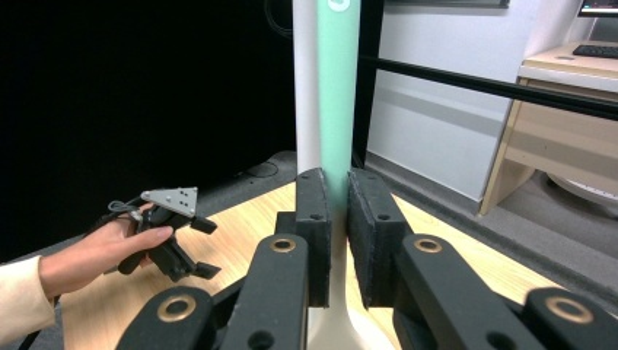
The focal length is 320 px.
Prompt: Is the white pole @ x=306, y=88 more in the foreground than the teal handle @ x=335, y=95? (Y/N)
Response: N

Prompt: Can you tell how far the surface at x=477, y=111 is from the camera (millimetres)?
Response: around 1450 mm

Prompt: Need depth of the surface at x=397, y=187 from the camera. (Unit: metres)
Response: around 1.873 m

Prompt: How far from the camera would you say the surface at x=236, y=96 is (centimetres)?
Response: around 165.7 cm

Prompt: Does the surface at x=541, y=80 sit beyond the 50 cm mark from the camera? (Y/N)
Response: Y

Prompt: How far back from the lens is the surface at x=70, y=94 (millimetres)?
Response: around 1188 mm

